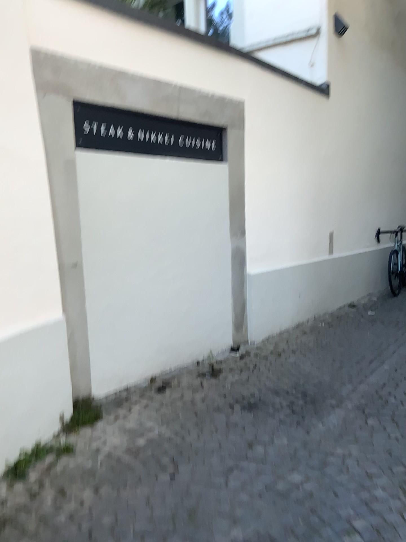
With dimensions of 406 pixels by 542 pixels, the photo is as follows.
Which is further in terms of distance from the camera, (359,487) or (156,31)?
(156,31)

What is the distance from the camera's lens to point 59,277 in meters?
2.59

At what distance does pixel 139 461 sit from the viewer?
2.17 m

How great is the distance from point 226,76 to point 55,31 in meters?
1.58

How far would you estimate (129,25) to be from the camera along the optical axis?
117 inches

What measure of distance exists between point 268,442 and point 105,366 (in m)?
1.20

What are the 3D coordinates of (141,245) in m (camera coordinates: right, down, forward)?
(-0.42, -0.14, 3.17)

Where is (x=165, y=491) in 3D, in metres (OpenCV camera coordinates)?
(-0.16, 0.98, 1.95)

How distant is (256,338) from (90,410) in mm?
1921

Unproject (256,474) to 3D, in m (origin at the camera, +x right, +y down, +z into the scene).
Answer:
(0.25, 0.96, 2.08)

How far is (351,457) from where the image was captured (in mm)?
2197

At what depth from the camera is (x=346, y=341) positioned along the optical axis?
4137mm

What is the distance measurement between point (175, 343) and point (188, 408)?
813 mm

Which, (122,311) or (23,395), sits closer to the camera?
(23,395)

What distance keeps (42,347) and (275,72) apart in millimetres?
3341

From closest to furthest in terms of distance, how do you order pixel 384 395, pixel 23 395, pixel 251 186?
pixel 23 395 < pixel 384 395 < pixel 251 186

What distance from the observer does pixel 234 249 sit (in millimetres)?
3936

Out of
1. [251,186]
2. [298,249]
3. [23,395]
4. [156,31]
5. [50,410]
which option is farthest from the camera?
[298,249]

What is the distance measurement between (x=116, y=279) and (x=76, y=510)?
149 cm

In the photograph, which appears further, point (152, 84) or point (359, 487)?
point (152, 84)

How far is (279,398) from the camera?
291 cm

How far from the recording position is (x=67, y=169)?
2.69 metres

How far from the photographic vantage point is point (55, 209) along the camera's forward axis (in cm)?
256
